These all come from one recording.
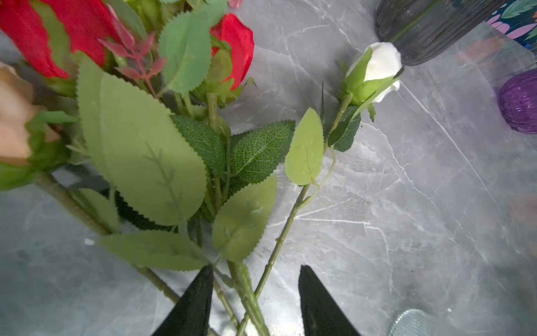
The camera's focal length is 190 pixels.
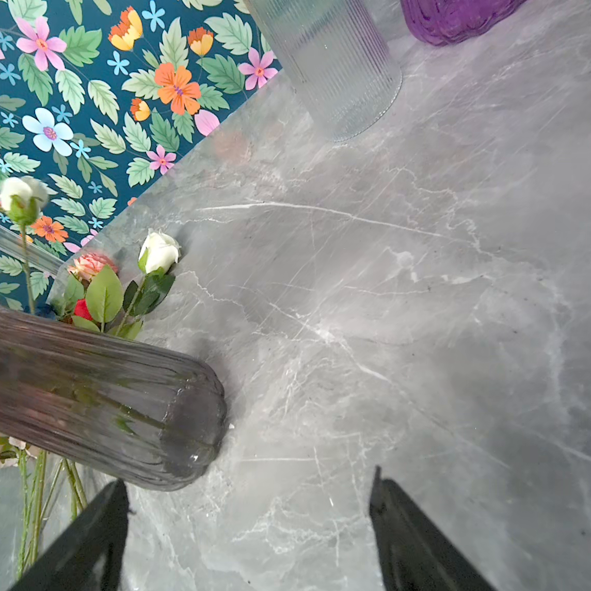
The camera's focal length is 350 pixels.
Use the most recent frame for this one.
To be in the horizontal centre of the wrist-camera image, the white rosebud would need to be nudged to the right.
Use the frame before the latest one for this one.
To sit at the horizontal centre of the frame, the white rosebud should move left.
